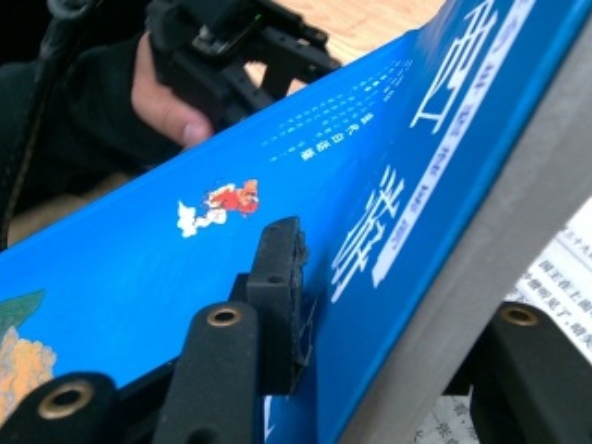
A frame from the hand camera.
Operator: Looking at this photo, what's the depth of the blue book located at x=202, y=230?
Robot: 6.2 in
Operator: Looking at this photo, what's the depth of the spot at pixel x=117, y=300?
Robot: 5.8 in
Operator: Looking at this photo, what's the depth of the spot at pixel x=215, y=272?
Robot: 5.5 in
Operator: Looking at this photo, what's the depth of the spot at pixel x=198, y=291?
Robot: 5.4 in
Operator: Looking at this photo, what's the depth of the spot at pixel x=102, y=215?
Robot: 6.9 in
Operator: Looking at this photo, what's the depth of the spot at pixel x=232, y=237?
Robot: 5.8 in
